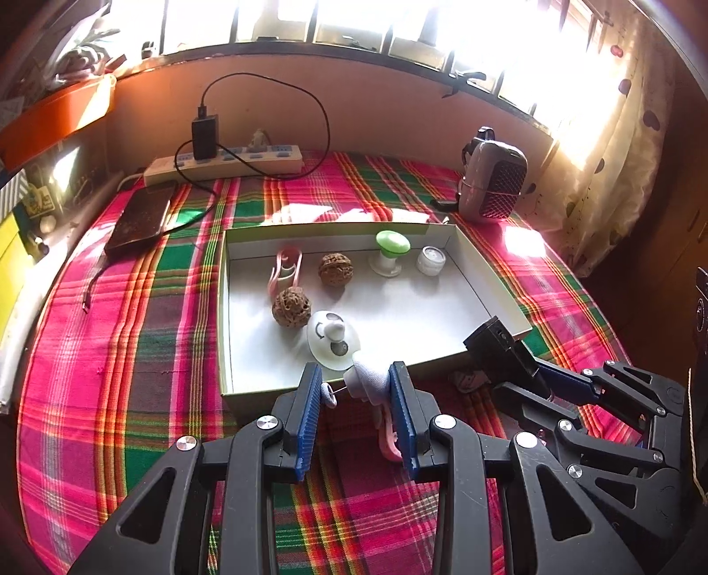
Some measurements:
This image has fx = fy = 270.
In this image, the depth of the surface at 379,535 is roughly 11.6 cm.
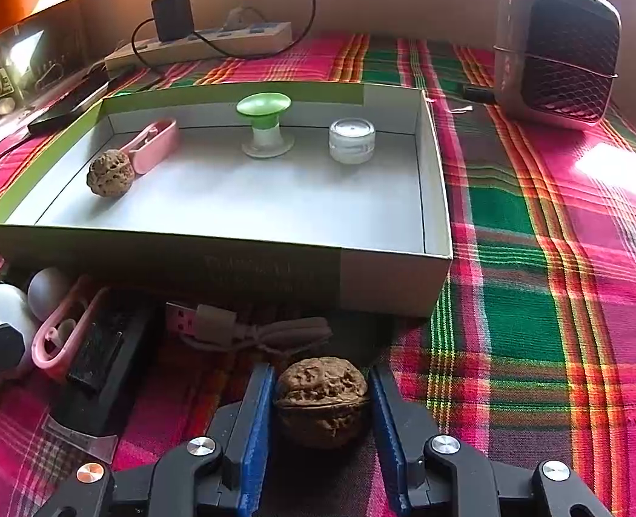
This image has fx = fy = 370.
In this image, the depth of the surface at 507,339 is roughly 13.5 cm.
